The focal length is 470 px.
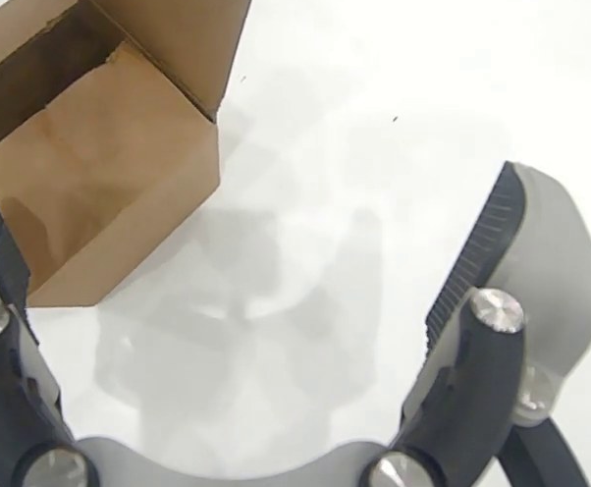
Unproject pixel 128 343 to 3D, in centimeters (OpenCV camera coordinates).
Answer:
(-6.9, 4.3, 20.1)

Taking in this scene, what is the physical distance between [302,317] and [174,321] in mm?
56

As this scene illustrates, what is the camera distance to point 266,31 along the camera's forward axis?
23.2 cm

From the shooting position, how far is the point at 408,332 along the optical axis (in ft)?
0.731

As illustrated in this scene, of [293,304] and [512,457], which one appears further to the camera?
[293,304]

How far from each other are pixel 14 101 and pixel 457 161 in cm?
19.8

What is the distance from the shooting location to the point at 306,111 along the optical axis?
22.9cm

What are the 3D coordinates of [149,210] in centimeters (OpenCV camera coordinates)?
(-4.5, -1.1, 15.0)

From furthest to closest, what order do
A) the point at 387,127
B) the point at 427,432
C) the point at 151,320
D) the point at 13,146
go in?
the point at 387,127 → the point at 151,320 → the point at 13,146 → the point at 427,432

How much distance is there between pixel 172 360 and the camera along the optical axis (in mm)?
203

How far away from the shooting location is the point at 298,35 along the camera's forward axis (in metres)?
0.234

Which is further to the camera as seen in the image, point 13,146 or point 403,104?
point 403,104

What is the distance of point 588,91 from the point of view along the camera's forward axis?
255mm

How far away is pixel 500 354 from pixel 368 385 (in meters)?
0.149

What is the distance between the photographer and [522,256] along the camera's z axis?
0.083 metres

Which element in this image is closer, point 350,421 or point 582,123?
point 350,421

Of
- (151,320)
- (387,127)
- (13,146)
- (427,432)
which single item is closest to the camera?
(427,432)

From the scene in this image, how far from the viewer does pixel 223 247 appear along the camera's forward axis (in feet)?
0.700

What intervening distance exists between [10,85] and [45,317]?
0.110m

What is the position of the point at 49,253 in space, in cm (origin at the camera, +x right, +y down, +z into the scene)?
(-6.6, 0.4, 12.3)

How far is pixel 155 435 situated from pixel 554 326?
165 millimetres

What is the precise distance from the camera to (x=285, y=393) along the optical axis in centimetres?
21.0

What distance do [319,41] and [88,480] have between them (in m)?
0.226
